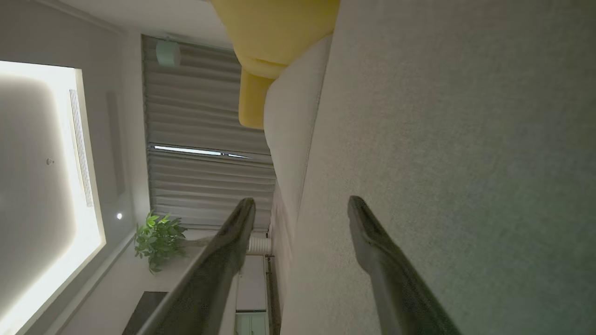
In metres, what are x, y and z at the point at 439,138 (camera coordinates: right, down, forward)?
(0.086, -0.029, 0.138)

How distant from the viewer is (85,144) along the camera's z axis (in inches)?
101.50

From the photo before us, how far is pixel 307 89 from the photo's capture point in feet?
2.007

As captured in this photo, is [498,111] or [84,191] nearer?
[498,111]

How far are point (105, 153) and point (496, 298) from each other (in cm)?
398.7

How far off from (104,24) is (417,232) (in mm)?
3846

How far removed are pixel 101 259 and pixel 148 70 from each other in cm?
275.7

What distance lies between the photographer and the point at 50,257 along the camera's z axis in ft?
7.585

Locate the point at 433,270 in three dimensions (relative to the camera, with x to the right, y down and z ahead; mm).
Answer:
(81, 50, 135)

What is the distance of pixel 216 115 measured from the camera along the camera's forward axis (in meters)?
3.559

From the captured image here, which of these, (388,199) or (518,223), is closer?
(518,223)

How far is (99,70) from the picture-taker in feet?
8.801

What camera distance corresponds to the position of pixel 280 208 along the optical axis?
128.20 inches

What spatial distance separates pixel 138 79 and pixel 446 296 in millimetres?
4141

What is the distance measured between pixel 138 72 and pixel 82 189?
5.693 ft

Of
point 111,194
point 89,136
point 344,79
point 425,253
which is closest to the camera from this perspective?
point 425,253

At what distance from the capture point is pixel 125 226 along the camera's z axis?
3664mm

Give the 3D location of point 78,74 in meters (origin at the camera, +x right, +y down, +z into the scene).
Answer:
(-2.368, -1.211, 2.361)

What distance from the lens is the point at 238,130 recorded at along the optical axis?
12.086 ft

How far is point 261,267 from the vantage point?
3.083 m

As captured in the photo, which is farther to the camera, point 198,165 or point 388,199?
point 198,165

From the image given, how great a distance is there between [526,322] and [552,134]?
78mm

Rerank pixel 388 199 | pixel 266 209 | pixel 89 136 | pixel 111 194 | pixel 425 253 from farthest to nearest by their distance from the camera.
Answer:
pixel 266 209 > pixel 111 194 > pixel 89 136 > pixel 388 199 > pixel 425 253
